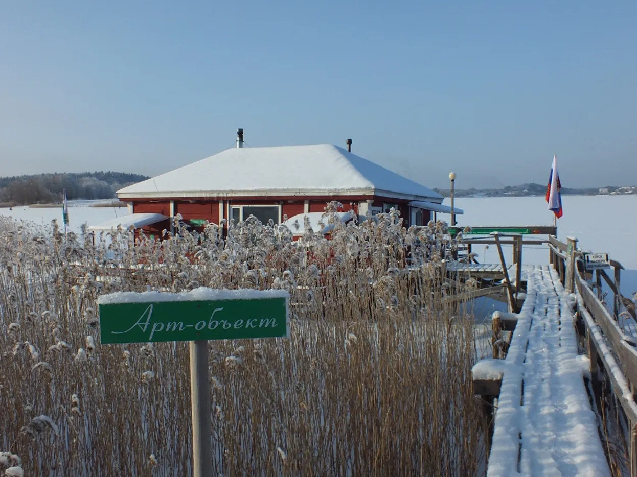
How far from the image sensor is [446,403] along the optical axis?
13.4 feet

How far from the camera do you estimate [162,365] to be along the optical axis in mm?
4018

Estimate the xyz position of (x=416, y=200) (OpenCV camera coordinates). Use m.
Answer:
(2.84, -1.09, 15.57)

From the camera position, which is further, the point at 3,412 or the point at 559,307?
the point at 559,307

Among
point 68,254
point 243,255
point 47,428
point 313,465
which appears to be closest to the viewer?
point 47,428

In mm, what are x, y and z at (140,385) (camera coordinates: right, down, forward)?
(-1330, 1100, 4035)

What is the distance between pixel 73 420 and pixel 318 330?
181 cm

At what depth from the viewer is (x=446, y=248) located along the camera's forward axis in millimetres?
5671

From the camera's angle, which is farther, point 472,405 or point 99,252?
point 99,252

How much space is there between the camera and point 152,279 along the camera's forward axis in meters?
4.86

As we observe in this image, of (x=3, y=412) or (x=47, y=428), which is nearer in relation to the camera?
(x=47, y=428)

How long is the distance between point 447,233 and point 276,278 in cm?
215

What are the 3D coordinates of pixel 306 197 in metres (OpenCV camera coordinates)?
(-0.28, -0.99, 12.83)

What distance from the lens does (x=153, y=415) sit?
3.94 meters

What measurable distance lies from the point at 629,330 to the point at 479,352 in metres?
1.92

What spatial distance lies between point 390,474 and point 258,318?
2088 mm

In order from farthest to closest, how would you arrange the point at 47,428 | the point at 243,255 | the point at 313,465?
the point at 243,255, the point at 313,465, the point at 47,428

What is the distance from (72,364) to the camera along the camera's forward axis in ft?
12.7

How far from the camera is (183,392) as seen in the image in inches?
156

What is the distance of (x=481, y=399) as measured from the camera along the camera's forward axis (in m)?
3.74

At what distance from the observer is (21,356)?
4.00 meters

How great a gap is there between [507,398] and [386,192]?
9563 millimetres

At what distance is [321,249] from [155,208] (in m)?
10.6
